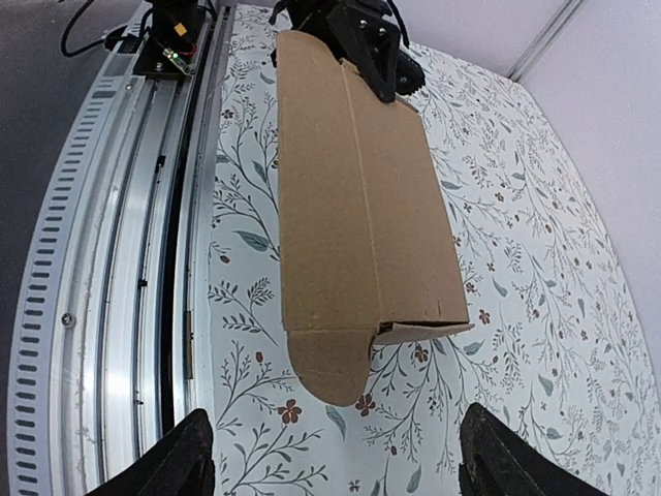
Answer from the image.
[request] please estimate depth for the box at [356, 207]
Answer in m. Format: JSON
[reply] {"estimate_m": 0.176}
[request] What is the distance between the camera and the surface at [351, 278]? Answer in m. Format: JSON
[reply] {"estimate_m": 0.159}
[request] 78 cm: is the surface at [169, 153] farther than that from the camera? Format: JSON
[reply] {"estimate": false}
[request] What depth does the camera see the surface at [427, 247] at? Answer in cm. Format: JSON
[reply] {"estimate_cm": 20.5}
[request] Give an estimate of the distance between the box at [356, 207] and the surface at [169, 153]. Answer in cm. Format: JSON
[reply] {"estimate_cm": 24.1}
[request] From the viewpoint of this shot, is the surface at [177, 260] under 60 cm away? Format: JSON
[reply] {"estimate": true}
